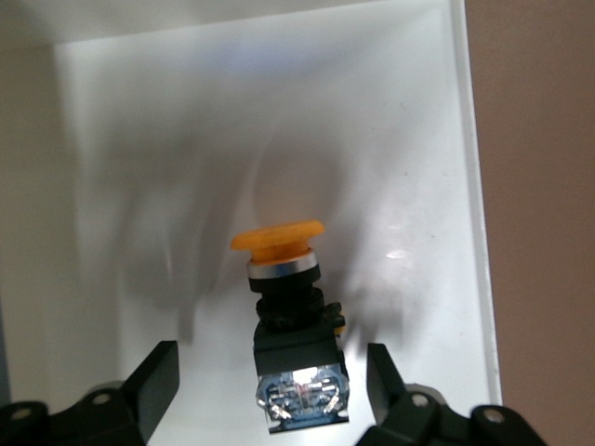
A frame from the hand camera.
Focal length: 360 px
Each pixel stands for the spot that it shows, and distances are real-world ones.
how far is it the spot at pixel (378,323) to the spot at pixel (182,91)
Roughly is fine. Spell it out. fifteen centimetres
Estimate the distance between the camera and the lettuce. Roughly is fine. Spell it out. not in the image
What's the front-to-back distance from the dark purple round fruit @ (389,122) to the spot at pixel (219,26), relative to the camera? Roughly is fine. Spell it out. not in view
Where in the image can you see a button? (289,325)
